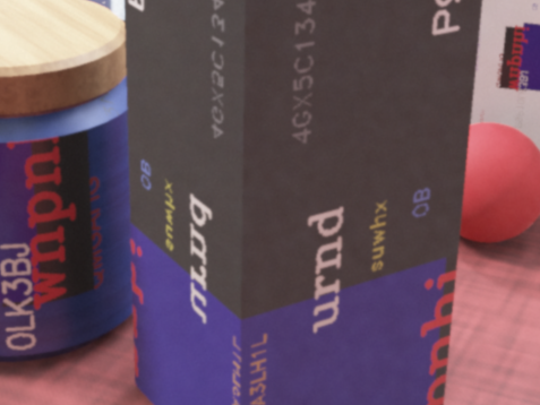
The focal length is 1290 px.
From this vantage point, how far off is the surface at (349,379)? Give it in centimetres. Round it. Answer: 34 centimeters
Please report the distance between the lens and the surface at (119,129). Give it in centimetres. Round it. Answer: 37 centimeters
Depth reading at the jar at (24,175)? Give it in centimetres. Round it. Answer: 36 centimeters
